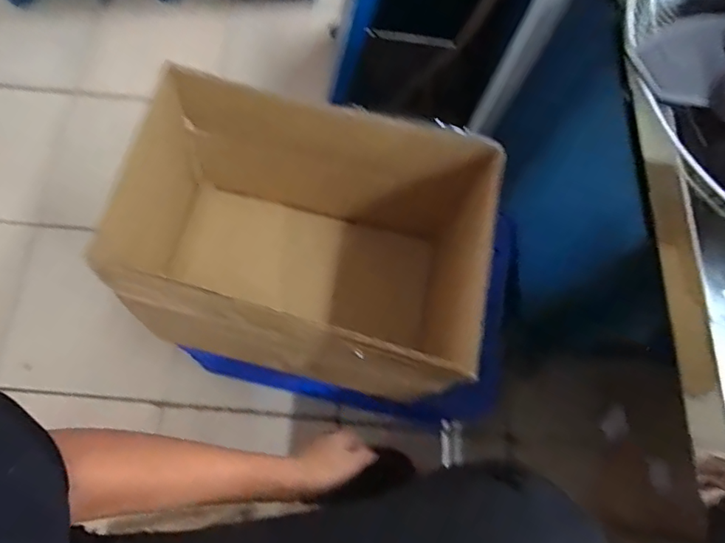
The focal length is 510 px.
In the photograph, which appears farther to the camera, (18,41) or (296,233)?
(18,41)

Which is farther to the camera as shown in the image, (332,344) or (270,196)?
(270,196)

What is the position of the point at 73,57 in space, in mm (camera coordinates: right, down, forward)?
(-918, -678, 1507)

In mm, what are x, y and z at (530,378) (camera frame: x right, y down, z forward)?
(375, 241, 1211)

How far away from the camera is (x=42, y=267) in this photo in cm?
118.6

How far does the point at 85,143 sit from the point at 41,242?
416 mm

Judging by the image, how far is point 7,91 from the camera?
4.655ft

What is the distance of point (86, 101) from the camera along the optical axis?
143.3cm

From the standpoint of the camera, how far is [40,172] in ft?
4.73

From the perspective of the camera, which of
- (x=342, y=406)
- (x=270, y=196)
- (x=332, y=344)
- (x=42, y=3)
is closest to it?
(x=332, y=344)

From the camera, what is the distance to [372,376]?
79.2 centimetres

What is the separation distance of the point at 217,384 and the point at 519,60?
0.89 m

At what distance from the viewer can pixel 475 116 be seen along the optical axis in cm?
95.1

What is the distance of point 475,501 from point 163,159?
557 mm

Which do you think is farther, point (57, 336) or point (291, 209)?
point (57, 336)

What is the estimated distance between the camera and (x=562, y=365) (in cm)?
117.8

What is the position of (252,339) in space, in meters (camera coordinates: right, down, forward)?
(-0.172, 0.104, 0.772)

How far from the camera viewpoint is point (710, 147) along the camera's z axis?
18.79 inches

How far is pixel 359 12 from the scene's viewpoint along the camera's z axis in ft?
3.04

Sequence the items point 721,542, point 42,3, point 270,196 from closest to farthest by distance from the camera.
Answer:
point 721,542 → point 270,196 → point 42,3

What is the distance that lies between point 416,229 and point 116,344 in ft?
2.38

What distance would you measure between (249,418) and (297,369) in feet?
1.49

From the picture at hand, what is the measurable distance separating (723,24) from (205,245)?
0.75 metres
